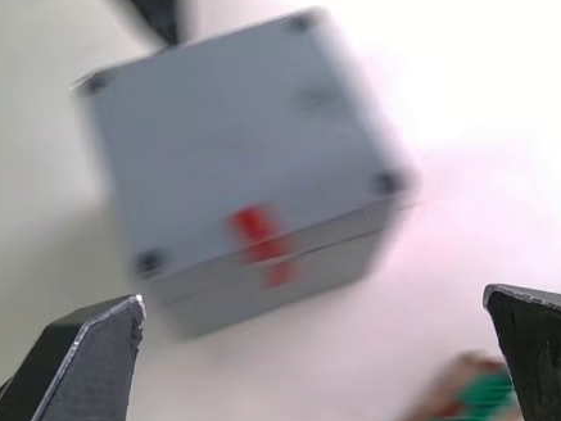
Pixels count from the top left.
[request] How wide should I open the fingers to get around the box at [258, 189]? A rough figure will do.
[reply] The box at [258, 189]: about 7 centimeters.
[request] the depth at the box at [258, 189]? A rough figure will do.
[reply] Looks like 13 centimeters.
